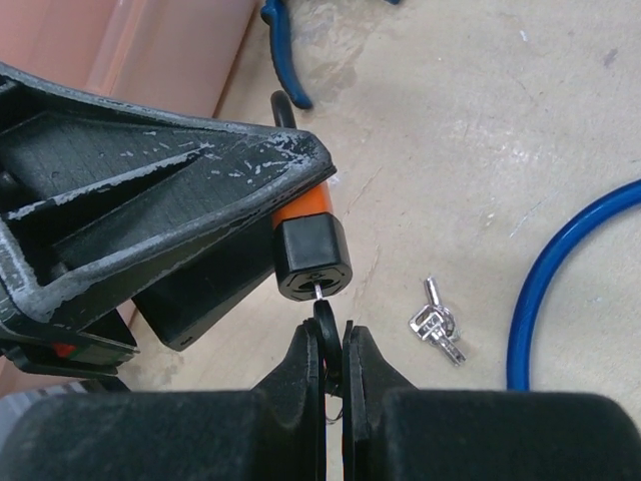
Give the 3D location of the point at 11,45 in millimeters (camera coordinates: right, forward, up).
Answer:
(-190, 276, 120)

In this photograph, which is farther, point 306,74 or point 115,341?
point 306,74

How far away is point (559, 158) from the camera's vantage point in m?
0.242

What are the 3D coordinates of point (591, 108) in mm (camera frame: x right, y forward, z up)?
(154, 238, 75)

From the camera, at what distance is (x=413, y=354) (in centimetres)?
27.0

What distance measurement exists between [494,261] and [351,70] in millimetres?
186

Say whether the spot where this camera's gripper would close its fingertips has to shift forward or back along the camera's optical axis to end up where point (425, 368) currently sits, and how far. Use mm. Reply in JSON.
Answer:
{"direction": "forward", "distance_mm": 118}

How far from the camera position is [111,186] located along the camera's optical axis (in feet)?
0.371

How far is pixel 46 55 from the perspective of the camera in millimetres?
291

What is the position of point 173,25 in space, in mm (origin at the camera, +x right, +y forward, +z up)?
(-113, 342, 167)

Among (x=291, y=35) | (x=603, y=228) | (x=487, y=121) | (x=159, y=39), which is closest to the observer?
(x=603, y=228)

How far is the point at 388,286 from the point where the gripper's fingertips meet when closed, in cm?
14.7

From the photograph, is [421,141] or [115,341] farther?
[421,141]

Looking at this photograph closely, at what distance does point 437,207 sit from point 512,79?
0.092m

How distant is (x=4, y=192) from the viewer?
0.355 ft

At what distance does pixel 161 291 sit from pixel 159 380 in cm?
27.1

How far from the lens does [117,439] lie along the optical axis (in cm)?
3.2

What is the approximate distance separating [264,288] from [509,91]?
8.77 inches

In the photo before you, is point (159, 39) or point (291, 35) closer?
point (159, 39)

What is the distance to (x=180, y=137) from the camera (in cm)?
12.7

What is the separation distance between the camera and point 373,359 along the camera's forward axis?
11.0cm

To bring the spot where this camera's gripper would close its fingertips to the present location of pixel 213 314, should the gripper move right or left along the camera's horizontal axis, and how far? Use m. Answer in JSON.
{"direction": "left", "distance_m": 0.045}

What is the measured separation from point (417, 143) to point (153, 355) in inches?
11.80

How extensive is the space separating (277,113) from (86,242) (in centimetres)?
7.4

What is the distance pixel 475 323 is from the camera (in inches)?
9.92

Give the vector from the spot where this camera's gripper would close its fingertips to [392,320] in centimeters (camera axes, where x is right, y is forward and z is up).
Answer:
(4.2, 13.6, -1.4)

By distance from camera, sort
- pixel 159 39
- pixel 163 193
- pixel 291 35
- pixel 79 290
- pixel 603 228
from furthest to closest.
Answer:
1. pixel 291 35
2. pixel 159 39
3. pixel 603 228
4. pixel 163 193
5. pixel 79 290
